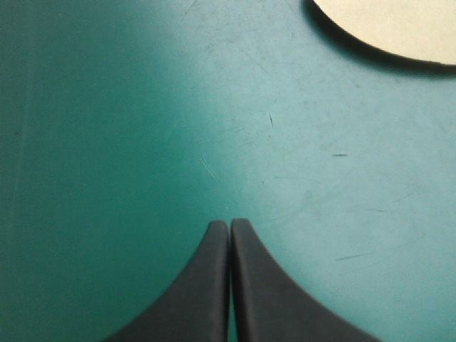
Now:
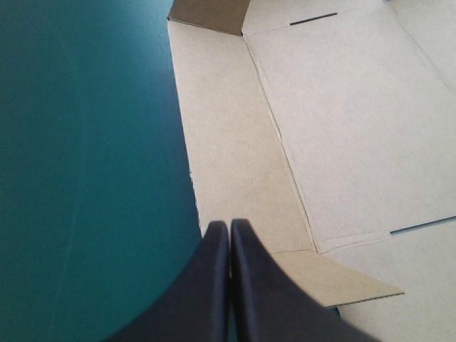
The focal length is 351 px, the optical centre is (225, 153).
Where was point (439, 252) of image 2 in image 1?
out of view
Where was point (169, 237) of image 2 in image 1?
[141, 120]
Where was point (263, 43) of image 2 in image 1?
out of view
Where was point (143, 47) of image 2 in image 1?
out of view
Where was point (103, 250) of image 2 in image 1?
[64, 138]
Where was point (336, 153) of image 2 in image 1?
[346, 9]
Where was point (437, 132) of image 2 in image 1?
out of view
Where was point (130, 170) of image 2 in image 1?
[90, 46]
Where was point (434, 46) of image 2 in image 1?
out of view
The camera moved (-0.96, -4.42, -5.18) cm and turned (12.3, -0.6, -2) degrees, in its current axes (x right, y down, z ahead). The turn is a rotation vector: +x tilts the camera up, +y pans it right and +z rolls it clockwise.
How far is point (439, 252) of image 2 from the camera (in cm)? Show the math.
Same point in image 1: out of view, so can't triangulate
Estimated depth ≈ 26.9 cm
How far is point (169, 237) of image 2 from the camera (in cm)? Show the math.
Same point in image 1: (141, 120)
Lens distortion: small
Corrected for the turn = (141, 120) rotated by (-12.3, 0.6, 2) degrees = (145, 193)
Parallax in y = 193 − 237 = -44 px
Pixels from centre = 193 − 153 = 40 px
Depth = (focal length × move down − pixels from centre × move ahead) / parallax = (351 × (-4.42) − 40 × (-5.18)) / (-44) = (-1551.42 − (-207.2)) / (-44) = -1344.22 / (-44) = 30.6 cm
